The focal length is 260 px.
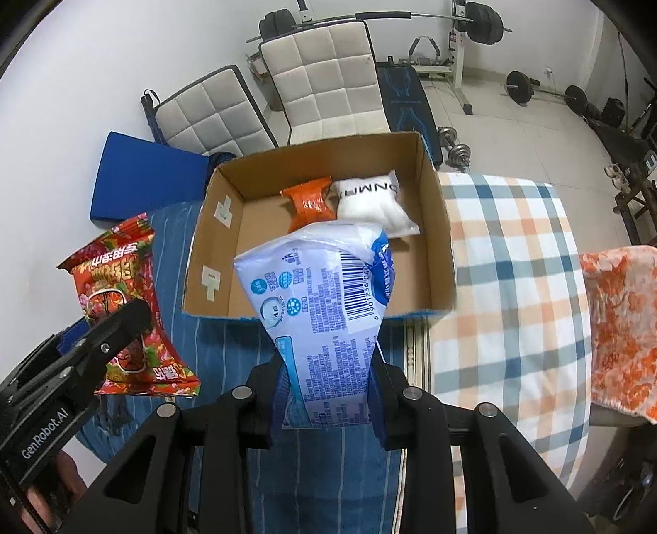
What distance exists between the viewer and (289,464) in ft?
0.98

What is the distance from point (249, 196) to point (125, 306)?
39.0 cm

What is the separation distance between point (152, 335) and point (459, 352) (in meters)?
0.35

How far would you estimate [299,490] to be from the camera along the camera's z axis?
0.908ft

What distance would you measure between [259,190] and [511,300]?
45.9 centimetres

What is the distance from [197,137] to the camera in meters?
0.81

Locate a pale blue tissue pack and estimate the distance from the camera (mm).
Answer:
[324,296], 93 mm

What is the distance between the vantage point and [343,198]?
1.165 feet

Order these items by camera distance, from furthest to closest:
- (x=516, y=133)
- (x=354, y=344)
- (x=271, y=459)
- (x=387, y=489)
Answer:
1. (x=516, y=133)
2. (x=271, y=459)
3. (x=387, y=489)
4. (x=354, y=344)

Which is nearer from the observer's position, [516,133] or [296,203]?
[296,203]

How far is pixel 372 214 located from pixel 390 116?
1.21 m

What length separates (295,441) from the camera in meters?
0.31

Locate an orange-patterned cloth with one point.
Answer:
(623,320)

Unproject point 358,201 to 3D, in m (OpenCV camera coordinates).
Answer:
(0.042, -0.091, 0.342)

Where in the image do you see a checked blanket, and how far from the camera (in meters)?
(515,267), 0.317 meters

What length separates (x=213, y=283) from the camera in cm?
37.2

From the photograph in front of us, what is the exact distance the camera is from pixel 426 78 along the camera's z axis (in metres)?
1.51

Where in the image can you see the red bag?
(117, 287)

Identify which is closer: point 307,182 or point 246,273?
point 246,273

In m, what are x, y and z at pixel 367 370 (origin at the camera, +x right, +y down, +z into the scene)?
(0.015, 0.040, 0.093)

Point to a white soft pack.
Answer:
(374, 204)

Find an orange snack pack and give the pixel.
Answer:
[310,202]

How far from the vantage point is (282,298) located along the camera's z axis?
9.5 cm
